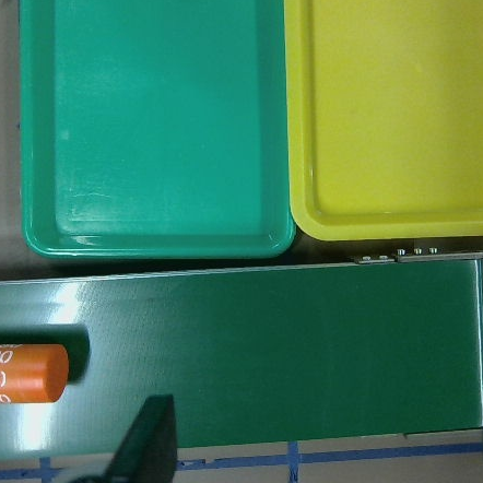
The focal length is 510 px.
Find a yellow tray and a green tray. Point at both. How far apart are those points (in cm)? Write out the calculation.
Yellow tray: at (425, 61), depth ≈ 50.5 cm
Green tray: at (153, 86), depth ≈ 49.1 cm
Gap in the image plane ≈ 27.0 cm
Depth gap = 50.5 - 49.1 = 1.4 cm
Distance = sqrt(gap in the image plane^2 + depth gap^2) = sqrt(27.0^2 + 1.4^2) = 27.0 cm
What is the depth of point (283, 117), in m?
0.48
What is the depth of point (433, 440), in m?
0.52
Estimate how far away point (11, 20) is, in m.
0.49
